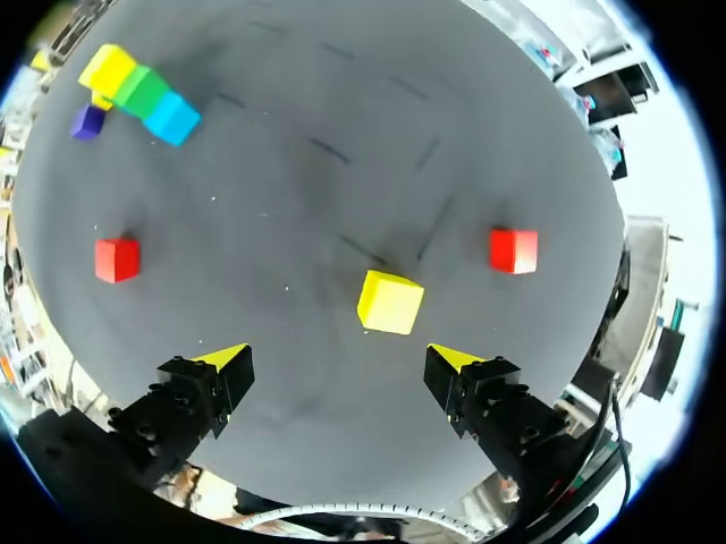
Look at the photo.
Given point (399,154) and point (305,464), the farther one from the lens is point (305,464).
From point (280,447) to point (445,105) it is 33.7 cm.
In this image, the depth of point (445,105) is roughly 14.9 cm.
In this image, the depth of point (157,275) is roughly 14.6 cm.
